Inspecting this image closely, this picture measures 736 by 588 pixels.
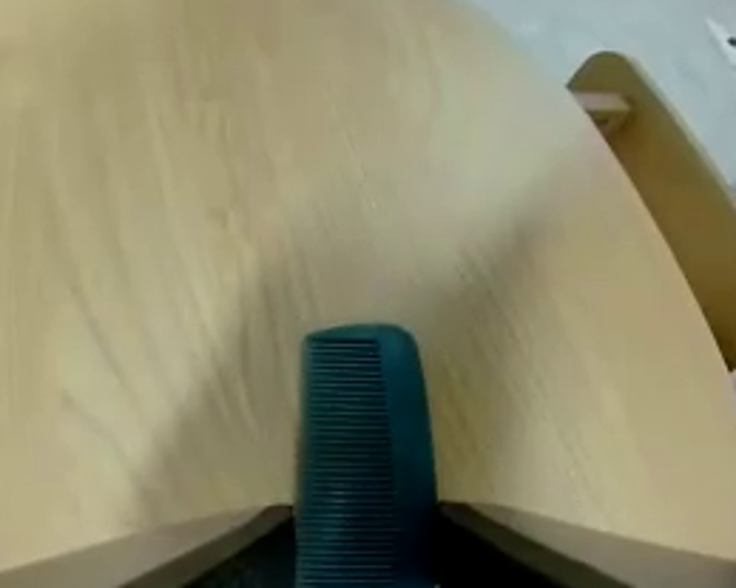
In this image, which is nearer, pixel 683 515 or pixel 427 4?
pixel 683 515

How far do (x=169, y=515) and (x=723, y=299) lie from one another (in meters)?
0.343

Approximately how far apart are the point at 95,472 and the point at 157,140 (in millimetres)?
109

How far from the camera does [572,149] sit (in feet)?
0.546

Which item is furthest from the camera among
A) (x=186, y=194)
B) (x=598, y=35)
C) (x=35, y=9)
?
(x=598, y=35)

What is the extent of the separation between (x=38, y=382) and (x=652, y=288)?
209mm

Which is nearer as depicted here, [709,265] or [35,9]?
[35,9]

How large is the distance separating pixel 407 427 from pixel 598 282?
0.091m

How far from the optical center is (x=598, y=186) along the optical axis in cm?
16.1

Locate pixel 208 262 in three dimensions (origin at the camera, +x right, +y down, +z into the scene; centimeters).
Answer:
(-4.8, -1.0, 12.5)

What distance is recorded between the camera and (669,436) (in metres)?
0.128

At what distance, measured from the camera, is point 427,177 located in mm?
148

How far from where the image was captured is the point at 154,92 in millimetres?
145

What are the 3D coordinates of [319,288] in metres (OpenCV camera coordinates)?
(-0.014, -0.002, 0.127)

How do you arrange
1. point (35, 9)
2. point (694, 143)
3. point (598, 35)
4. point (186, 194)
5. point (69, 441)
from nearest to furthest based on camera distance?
1. point (69, 441)
2. point (186, 194)
3. point (35, 9)
4. point (694, 143)
5. point (598, 35)

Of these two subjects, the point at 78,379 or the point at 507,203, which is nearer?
the point at 78,379

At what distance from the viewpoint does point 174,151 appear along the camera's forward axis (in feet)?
0.449

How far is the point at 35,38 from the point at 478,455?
24.5 centimetres

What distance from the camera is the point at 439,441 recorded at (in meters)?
0.117

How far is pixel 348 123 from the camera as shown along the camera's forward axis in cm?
15.2

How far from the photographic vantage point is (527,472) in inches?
4.61

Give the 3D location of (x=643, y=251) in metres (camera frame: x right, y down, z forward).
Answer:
(0.109, -0.017, 0.153)

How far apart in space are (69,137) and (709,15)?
6.767 ft
